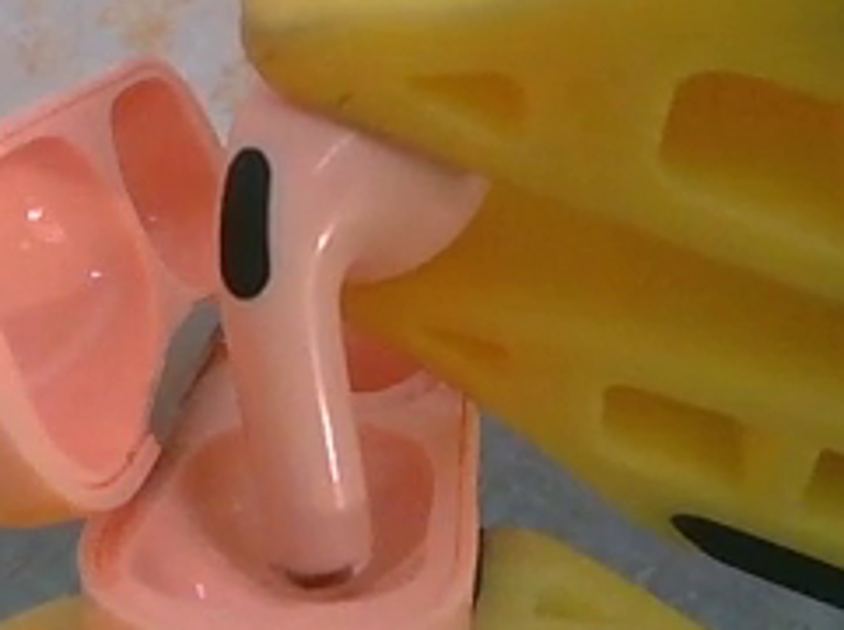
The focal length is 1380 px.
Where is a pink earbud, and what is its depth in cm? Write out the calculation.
Pixel: (327, 208)
Endpoints: (255, 487), (366, 136)
Apparent size = √((366 - 255)² + (487 - 136)²) = 368 px
Physical size ≈ 2.0 cm
Distance from the camera = focal length · physical size / apparent size = 1380 · 2.0 / 368 = 7.5 cm
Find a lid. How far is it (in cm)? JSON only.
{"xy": [1, 362], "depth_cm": 6.5}
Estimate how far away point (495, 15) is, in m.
0.06
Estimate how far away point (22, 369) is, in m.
0.07
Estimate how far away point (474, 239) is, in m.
0.09
